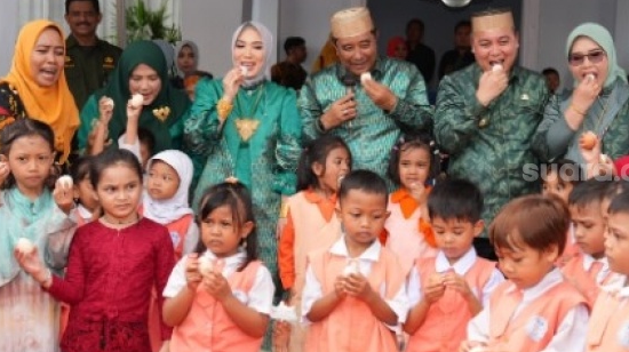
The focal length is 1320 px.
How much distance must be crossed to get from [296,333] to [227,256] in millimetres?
973

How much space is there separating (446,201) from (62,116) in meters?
2.10

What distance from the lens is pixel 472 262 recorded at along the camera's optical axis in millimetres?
5149

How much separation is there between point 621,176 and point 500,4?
12383 mm

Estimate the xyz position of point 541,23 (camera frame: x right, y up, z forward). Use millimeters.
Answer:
(2285, 1537, 13276)

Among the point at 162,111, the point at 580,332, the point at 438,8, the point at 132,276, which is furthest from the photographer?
the point at 438,8

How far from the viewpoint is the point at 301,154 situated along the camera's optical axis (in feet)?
20.3

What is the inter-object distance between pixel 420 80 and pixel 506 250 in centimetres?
191

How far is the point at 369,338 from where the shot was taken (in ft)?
16.9

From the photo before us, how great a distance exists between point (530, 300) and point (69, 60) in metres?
4.36

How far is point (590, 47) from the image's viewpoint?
5.90 meters

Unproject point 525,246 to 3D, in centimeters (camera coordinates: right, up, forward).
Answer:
(72, -24, 451)

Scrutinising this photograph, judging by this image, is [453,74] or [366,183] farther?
[453,74]

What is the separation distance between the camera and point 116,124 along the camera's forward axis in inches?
254

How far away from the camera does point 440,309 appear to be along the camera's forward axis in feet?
16.7

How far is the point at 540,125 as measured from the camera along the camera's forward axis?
19.6 ft

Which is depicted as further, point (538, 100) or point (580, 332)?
point (538, 100)

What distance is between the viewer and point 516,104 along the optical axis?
6061mm

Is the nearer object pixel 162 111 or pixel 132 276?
pixel 132 276

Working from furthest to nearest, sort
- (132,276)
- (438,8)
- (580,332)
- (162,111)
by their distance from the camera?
(438,8) > (162,111) > (132,276) > (580,332)

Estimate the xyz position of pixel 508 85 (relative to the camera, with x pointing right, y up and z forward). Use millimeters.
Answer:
(894, 419, 6088)

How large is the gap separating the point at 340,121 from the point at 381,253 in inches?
45.6

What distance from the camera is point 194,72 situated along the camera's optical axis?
996 cm
